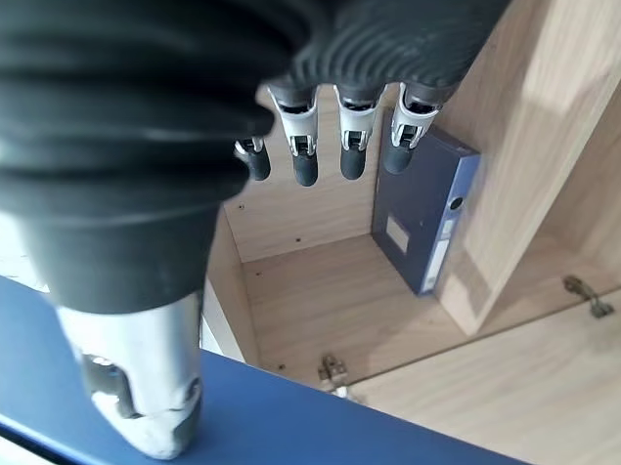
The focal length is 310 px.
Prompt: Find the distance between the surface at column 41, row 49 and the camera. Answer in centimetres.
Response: The camera is 3.9 cm from the surface at column 41, row 49.

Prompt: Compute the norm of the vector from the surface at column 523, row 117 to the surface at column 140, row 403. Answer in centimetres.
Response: Around 48.7 cm.

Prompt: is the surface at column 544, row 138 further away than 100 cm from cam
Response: No.

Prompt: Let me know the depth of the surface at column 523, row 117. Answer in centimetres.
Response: 40.4 cm or so.

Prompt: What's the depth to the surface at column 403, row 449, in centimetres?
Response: It's about 12.4 cm away.

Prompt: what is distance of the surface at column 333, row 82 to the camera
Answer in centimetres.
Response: The camera is 7.9 cm from the surface at column 333, row 82.

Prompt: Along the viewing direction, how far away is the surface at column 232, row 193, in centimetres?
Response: I'd estimate 6.5 cm.

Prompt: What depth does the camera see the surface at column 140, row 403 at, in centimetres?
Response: I'd estimate 8.4 cm.

